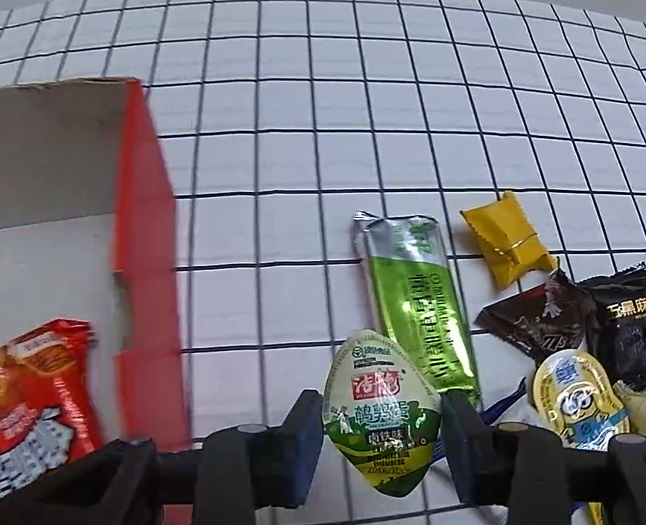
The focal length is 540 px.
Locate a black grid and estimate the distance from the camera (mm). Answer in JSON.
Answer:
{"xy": [531, 98], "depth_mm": 376}

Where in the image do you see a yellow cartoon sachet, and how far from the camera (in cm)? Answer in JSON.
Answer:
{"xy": [578, 400], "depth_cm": 26.2}

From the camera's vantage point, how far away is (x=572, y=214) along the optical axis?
33.2 centimetres

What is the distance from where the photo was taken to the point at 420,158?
34.0 centimetres

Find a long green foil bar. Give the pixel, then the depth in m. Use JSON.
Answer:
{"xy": [424, 299], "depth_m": 0.276}

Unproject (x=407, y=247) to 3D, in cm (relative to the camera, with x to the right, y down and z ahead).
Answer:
(4.6, -0.8, 28.8)

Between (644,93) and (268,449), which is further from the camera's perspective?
(644,93)

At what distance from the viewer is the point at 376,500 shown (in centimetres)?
24.8

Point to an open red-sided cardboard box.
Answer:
(149, 234)

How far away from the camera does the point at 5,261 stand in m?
0.28

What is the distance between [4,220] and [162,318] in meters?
0.14

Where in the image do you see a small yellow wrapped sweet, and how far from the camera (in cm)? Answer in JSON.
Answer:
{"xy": [506, 239], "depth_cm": 29.3}

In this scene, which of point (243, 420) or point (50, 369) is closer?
point (50, 369)

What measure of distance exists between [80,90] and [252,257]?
133mm

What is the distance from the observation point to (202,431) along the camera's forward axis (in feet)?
0.84

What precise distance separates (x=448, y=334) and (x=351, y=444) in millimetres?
141

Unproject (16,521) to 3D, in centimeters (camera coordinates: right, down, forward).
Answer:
(-4.6, 3.7, 6.3)

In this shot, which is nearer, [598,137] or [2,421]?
[2,421]

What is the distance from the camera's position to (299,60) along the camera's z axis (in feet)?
1.22

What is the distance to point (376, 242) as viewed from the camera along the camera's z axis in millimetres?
289

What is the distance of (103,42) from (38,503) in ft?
1.27

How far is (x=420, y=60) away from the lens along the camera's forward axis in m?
0.38
